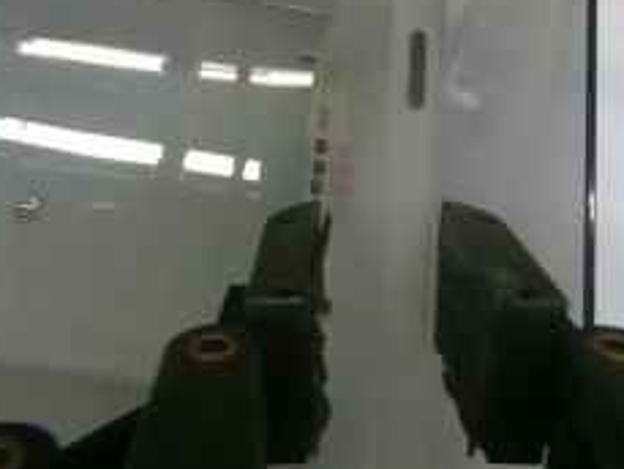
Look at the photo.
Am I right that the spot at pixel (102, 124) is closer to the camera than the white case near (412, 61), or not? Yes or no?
No.

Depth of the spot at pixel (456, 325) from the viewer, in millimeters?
84 mm.

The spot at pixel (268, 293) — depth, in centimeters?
7.9 cm.

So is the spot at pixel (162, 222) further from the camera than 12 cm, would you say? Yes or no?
Yes.

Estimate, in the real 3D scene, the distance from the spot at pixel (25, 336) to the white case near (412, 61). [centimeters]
13.1 cm.

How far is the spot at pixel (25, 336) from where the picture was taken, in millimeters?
164 mm.

